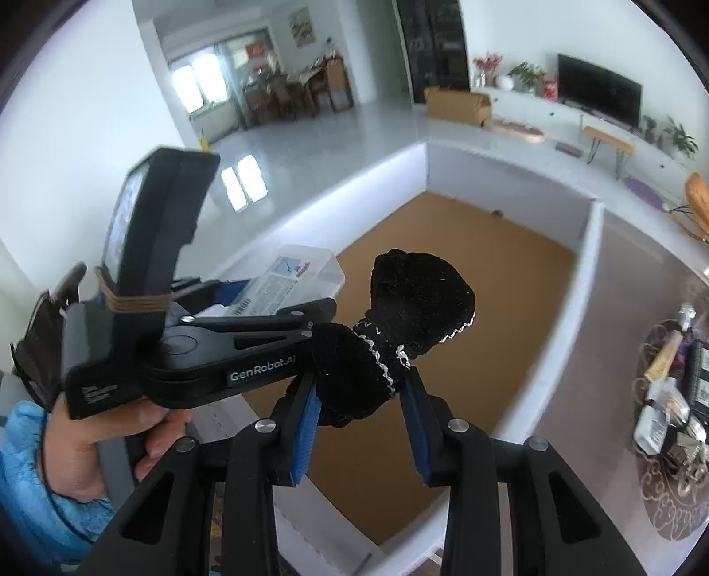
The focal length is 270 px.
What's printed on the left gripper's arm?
It has the text "GenRobot.AI" in white letters.
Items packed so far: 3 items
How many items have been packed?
3 items
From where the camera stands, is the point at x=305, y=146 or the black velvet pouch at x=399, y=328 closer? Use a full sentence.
In the comparison between the point at x=305, y=146 and the black velvet pouch at x=399, y=328, the closer to the camera is the black velvet pouch at x=399, y=328.
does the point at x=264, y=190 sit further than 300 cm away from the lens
nope
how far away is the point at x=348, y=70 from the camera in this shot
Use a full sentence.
Looking through the camera, the point at x=348, y=70 is about 292.1 cm away.
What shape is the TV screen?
Rectangular
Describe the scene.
A gripper's jaws hold a soft black item with pale trim over an open white box with a brown bottom. Another hand-held gripper reaches in from the left, holding a clear plastic container. Behind them is a bright room with a shiny floor, a TV on a white cabinet, plants, and a dining area.
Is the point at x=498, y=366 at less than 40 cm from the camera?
yep
